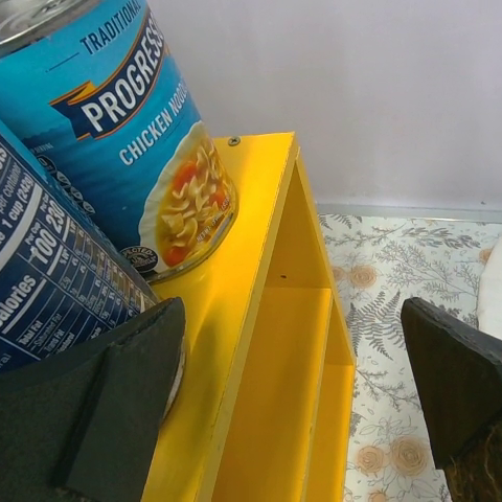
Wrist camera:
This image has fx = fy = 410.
So is the blue can @ 44,284 left of the fingers, or right of them? Answer: left
